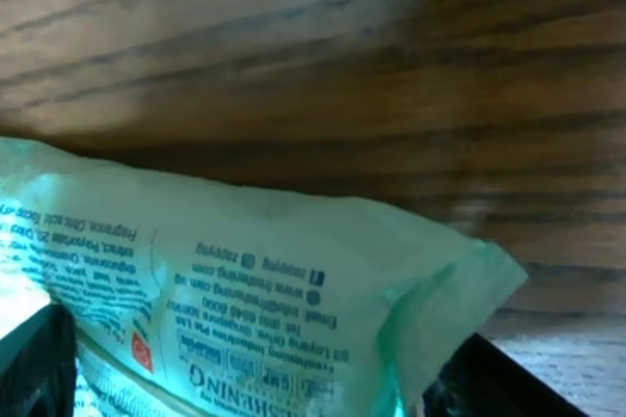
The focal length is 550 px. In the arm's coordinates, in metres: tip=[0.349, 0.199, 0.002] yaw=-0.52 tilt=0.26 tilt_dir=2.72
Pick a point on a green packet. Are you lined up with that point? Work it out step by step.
Green packet: pixel (148, 257)
Where the gripper would land: (260, 337)
Offset right in the image ≈ -0.015 m
Offset up in the image ≈ 0.020 m
Image right, in the arm's axes = (cos(yaw), sin(yaw)) = (cos(-0.52), sin(-0.52)) = (0.868, -0.497)
Image up, in the arm's axes = (-sin(yaw), cos(yaw)) = (0.497, 0.868)
Move = offset right · image right + offset up · image up = -0.015 · (0.868, -0.497) + 0.020 · (0.497, 0.868) = (-0.003, 0.025) m
New position = tip + move = (0.349, 0.199) + (-0.003, 0.025) = (0.346, 0.224) m
Length of the move = √((-0.003)² + 0.025²) = 0.025 m
Lined up (within 0.02 m)? 0.025 ≥ 0.02, so no
